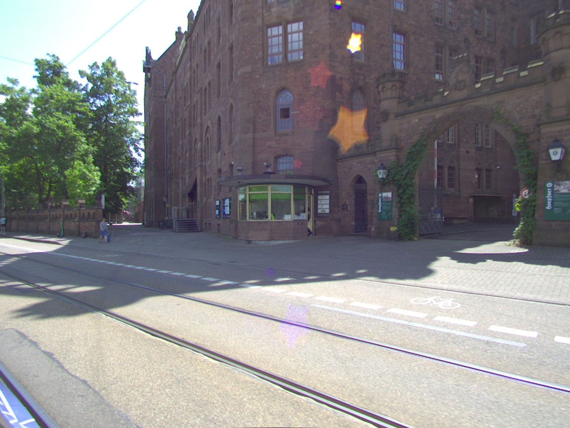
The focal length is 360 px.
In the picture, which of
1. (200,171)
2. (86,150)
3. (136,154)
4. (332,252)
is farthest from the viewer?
(136,154)

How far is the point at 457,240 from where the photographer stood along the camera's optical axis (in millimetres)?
14652

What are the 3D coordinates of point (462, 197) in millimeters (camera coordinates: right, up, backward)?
(11948, 1105, -24086)

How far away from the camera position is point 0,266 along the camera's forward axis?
11.7m

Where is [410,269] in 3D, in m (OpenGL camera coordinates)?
(3.40, -1.45, -9.65)

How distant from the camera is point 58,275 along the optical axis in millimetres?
9623

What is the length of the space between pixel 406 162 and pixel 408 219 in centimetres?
250

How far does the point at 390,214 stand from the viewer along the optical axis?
16.3m

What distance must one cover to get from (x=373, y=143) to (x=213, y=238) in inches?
486

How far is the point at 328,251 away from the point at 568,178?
8215 millimetres

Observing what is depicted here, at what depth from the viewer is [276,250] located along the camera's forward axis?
14946mm

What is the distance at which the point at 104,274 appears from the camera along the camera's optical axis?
1005 centimetres

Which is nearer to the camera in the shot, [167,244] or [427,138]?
[427,138]

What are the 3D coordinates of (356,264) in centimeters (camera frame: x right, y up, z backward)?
(214, -147, -1067)

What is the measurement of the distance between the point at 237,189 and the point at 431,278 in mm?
14048

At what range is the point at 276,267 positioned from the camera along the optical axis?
35.9 feet

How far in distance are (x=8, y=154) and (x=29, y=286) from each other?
31863 mm

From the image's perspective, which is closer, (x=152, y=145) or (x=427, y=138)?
(x=427, y=138)

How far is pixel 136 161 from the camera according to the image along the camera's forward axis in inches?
1800

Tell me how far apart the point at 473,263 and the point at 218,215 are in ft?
60.9

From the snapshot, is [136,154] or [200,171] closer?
[200,171]

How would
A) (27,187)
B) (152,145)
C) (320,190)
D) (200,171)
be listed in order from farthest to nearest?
1. (152,145)
2. (27,187)
3. (200,171)
4. (320,190)

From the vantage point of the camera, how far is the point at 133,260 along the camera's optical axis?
1360 centimetres
